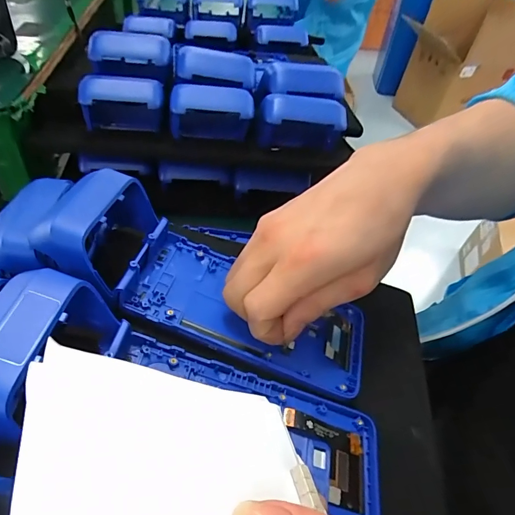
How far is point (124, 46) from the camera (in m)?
0.370
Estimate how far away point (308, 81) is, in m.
0.374
